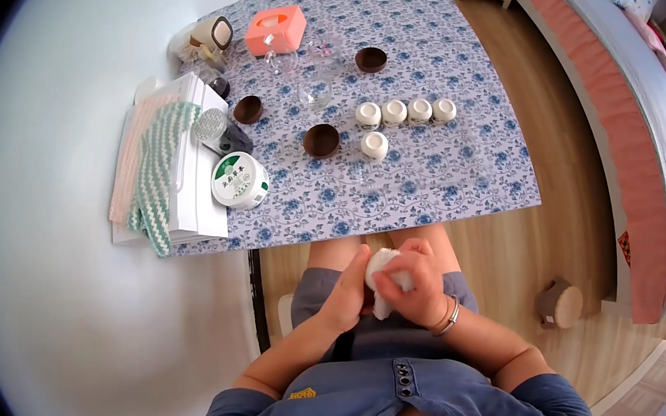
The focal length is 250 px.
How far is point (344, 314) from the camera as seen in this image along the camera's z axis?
10.38 inches

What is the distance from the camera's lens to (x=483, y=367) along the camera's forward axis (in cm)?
25.0

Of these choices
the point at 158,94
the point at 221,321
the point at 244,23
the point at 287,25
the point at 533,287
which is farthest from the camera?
the point at 533,287

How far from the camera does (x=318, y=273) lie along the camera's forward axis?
1.478 ft

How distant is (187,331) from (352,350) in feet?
1.58

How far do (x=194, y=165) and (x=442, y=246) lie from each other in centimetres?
44.7

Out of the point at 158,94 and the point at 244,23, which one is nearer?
the point at 158,94

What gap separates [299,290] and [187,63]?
2.251 feet

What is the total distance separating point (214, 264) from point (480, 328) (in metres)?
0.76

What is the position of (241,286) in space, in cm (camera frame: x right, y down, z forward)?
(-34.4, 29.2, 87.6)

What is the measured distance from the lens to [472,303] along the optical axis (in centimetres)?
37.5

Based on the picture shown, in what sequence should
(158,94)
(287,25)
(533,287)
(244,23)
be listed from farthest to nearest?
(533,287)
(244,23)
(287,25)
(158,94)

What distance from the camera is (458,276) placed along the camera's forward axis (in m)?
0.39

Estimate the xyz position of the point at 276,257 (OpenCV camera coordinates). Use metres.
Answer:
(-0.236, 0.205, 1.027)

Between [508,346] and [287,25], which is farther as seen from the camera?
[287,25]

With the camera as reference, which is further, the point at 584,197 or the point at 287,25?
the point at 584,197

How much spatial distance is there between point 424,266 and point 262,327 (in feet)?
3.10

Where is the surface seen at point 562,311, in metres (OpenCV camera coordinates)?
(0.979, 0.439, 0.677)

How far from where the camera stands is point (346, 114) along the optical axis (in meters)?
0.45

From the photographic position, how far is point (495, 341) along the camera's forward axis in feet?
0.80

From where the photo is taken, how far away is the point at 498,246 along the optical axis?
888 millimetres

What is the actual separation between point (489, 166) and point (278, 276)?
90.8 cm

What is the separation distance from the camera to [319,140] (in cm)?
42.0
